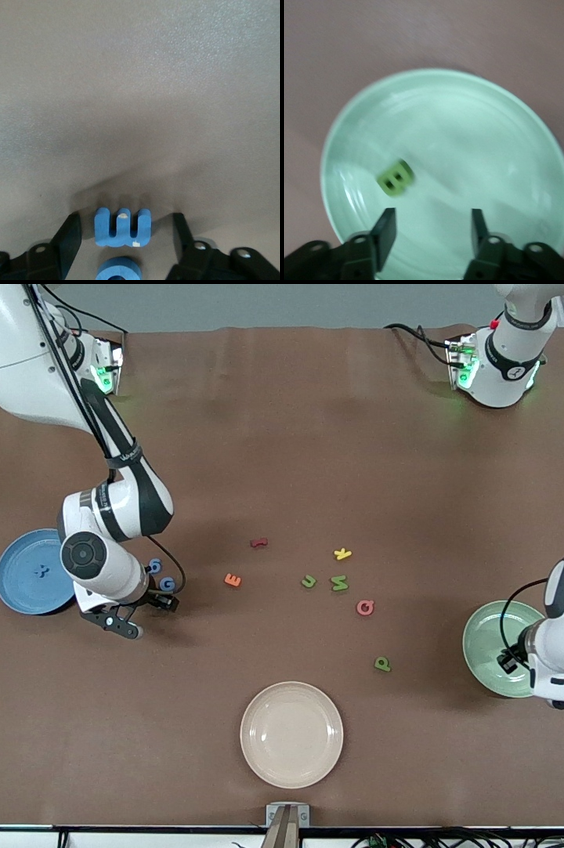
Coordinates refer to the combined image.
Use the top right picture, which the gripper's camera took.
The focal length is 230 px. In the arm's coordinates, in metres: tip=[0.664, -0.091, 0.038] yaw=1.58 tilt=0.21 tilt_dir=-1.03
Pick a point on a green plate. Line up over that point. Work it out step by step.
Green plate: pixel (491, 151)
Where the gripper would land: (442, 204)
Error right in the picture ~ 0.041 m
Error up in the picture ~ 0.050 m
Picture right, in the arm's axes = (cos(yaw), sin(yaw)) = (cos(1.58), sin(1.58)) = (-0.009, 1.000)
Picture up, in the arm's axes = (-sin(yaw), cos(yaw)) = (-1.000, -0.009)
Move = error right * picture right + error up * picture up = 0.041 * (-0.009, 1.000) + 0.050 * (-1.000, -0.009) = (-0.050, 0.041) m
New position = tip + move = (0.664, -0.091) + (-0.050, 0.041) = (0.614, -0.050) m
Distance to move = sqrt((-0.050)**2 + 0.041**2) = 0.065 m
Lined up to begin with (within 0.02 m)? 0.065 >= 0.02, so no
